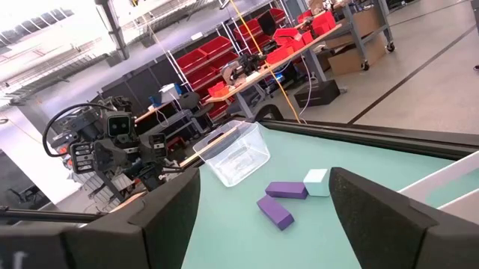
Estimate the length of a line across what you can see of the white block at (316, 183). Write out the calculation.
Real size ≈ 3.8 cm
Edge pixels: (316, 169), (316, 195)
Size in the image = 195 - 169 = 26 px
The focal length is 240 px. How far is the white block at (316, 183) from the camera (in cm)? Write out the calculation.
Depth = focal length × real size / size in the image = 240 × 3.8 / 26 = 35.1 cm
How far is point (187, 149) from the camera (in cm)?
385.2
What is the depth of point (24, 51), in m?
3.365
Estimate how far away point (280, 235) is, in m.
0.327
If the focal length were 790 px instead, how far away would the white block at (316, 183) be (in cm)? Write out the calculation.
Depth = focal length × real size / size in the image = 790 × 3.8 / 26 = 115.5 cm
